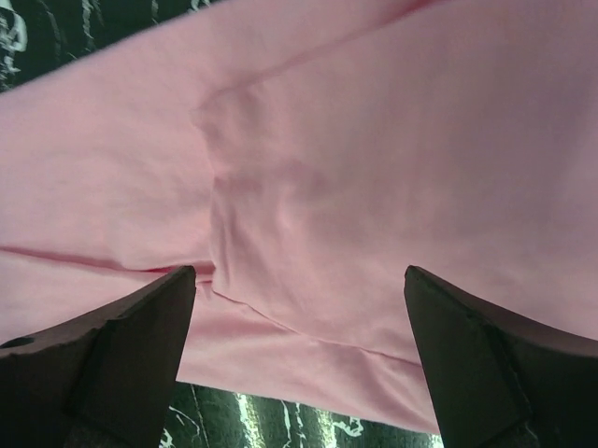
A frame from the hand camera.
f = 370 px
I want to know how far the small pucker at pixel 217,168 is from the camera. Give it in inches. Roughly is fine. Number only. 8
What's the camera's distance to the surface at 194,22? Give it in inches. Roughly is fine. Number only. 7
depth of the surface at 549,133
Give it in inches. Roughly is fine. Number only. 5
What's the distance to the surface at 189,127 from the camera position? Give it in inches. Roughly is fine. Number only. 8
